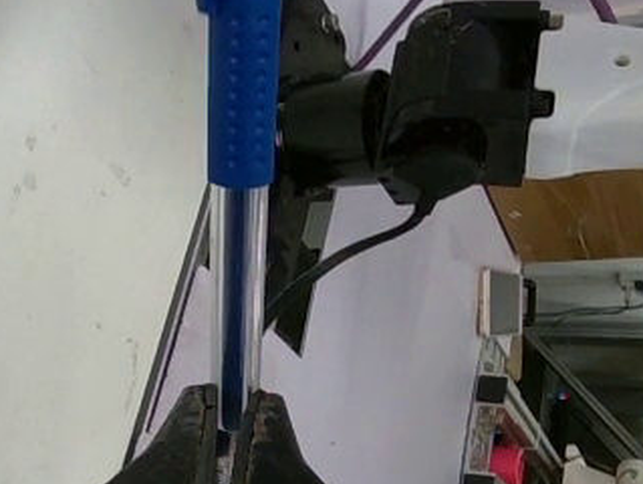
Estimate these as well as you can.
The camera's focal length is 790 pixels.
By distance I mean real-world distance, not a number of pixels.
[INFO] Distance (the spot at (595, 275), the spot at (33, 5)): 99.3 inches
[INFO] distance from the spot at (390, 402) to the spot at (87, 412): 13.5 inches
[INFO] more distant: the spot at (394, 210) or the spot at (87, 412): The spot at (394, 210)
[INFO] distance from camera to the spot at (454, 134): 15.2 inches
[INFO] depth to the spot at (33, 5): 12.1 inches
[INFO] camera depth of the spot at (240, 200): 4.7 inches
